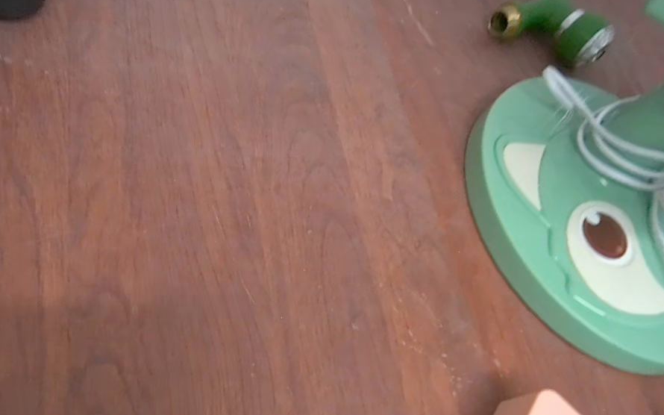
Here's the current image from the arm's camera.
Checking pixel 401,394 against pixel 119,7, the farther from the camera turns out to be pixel 119,7.
From the lens, pixel 275,55 is about 13.6 inches away.
Looking at pixel 484,270 and pixel 421,356, the camera sits closer to pixel 421,356.
Along the camera's viewing axis, pixel 54,306 is 8.5 inches out.
